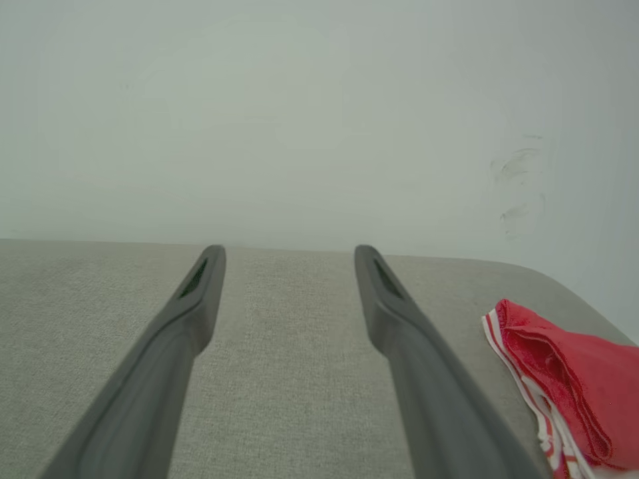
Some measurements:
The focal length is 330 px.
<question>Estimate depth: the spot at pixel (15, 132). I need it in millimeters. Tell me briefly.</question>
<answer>Maybe 630 mm.</answer>
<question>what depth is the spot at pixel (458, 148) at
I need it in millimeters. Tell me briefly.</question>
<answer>Roughly 618 mm from the viewpoint.</answer>
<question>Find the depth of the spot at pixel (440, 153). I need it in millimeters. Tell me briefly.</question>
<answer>Roughly 623 mm from the viewpoint.</answer>
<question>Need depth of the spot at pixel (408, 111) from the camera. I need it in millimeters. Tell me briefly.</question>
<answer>Depth: 595 mm.</answer>
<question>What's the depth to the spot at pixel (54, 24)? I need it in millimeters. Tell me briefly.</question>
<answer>549 mm, roughly.</answer>
